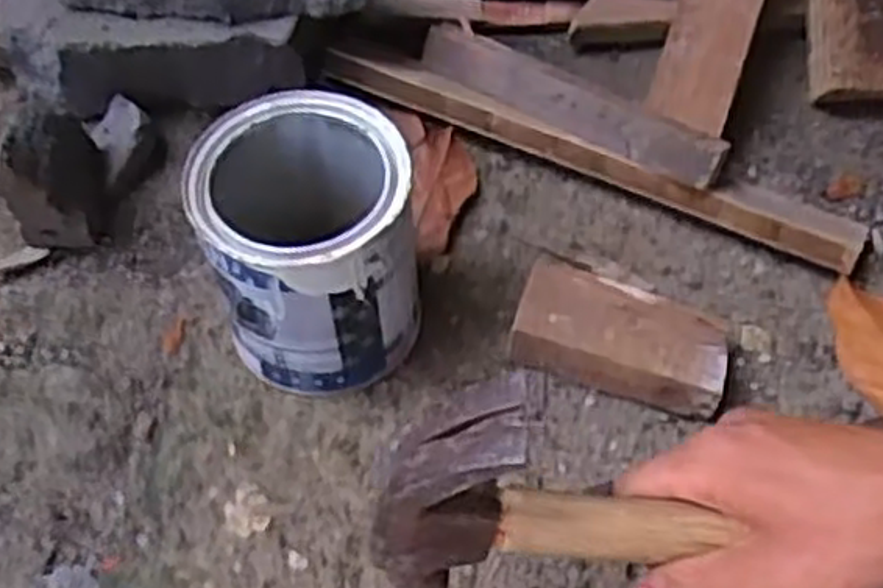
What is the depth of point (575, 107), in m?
0.645
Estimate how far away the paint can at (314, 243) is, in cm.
56.7
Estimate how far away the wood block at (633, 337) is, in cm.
59.6
